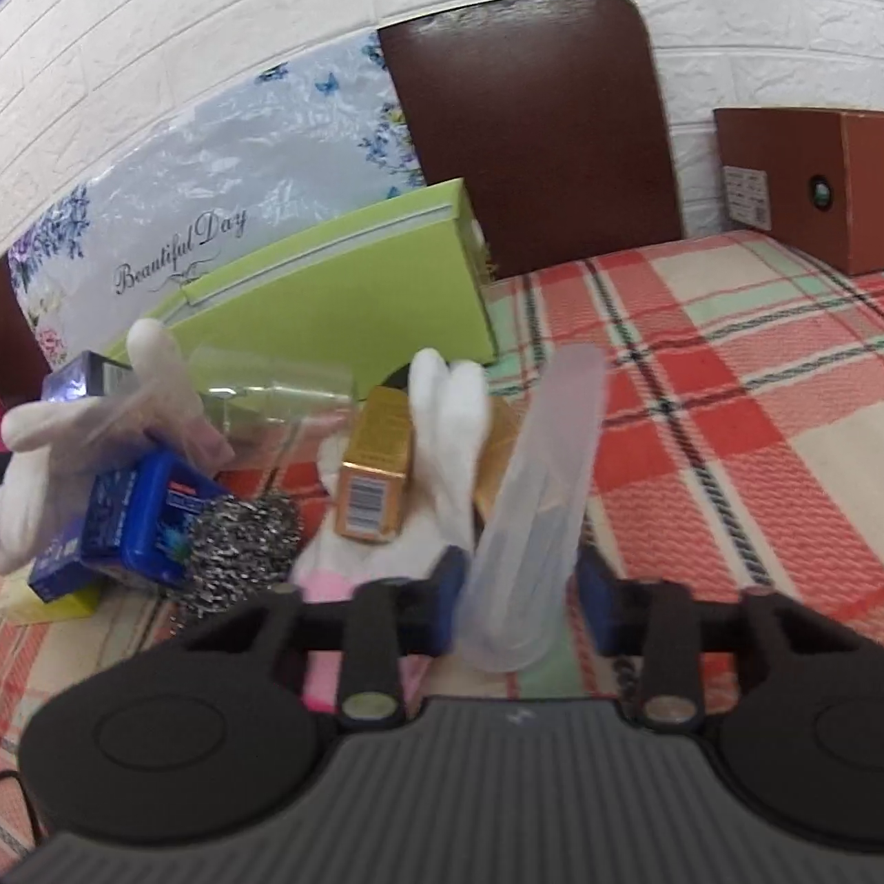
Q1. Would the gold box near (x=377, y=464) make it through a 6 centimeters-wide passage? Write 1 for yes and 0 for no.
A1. 1

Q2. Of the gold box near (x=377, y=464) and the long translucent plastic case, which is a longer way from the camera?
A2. The gold box

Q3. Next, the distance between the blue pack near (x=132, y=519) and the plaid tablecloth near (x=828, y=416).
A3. 29.5 centimeters

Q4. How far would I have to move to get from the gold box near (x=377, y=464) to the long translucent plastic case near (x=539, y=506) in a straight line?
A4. 7.0 centimeters

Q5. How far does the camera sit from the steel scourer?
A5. 17.1 centimeters

